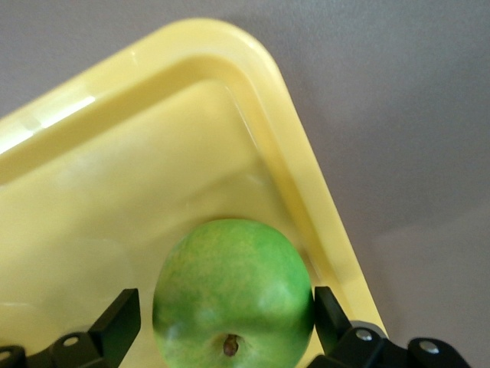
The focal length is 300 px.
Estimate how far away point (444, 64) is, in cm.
15.8
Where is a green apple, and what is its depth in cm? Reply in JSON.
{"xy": [233, 287], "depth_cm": 12.9}
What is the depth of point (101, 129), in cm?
15.4
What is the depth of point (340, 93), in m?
0.163
